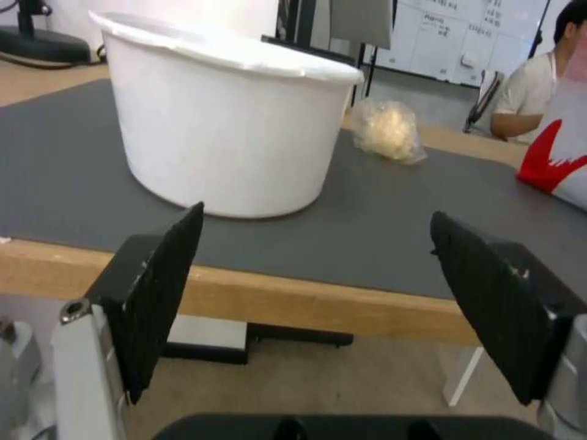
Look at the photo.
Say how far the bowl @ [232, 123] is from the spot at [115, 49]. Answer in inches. ~3.3 inches.
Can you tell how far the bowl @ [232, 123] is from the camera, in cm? ~19.0 centimeters.
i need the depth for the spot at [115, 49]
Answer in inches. ~7.5 inches.
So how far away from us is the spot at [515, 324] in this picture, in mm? ~86 millimeters.
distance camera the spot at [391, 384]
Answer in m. ~1.170 meters.
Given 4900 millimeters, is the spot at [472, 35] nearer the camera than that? Yes.
